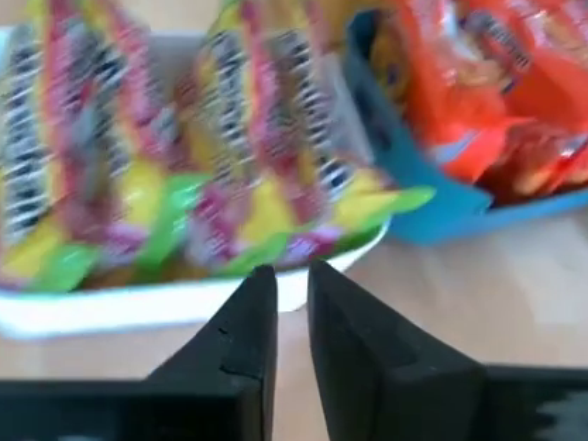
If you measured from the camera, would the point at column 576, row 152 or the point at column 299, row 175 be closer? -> The point at column 299, row 175.
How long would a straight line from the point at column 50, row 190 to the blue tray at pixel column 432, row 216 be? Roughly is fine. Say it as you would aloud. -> Nineteen centimetres.
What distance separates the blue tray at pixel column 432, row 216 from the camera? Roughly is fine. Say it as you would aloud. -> Twenty-six centimetres.
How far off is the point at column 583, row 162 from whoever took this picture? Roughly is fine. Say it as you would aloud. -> Twenty-six centimetres.
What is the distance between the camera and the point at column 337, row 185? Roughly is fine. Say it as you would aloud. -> Eighteen centimetres.
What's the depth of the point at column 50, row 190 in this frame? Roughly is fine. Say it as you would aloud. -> Fifteen centimetres.
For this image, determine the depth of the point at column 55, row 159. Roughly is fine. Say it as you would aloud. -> Fifteen centimetres.
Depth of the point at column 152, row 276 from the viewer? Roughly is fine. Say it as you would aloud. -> Twenty centimetres.
